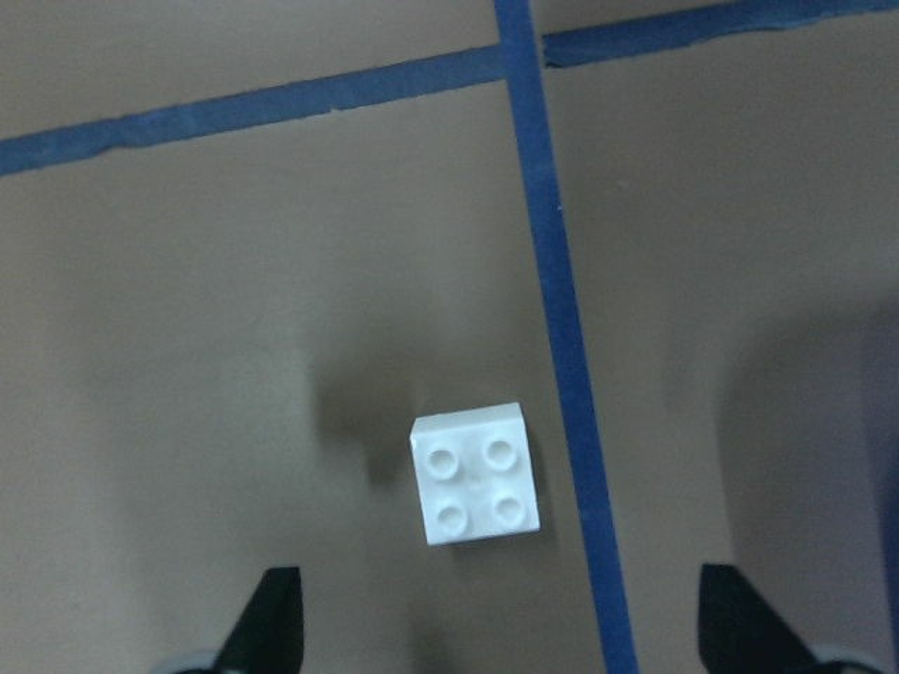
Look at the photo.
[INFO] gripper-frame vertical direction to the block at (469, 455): up
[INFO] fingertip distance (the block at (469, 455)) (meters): 0.033
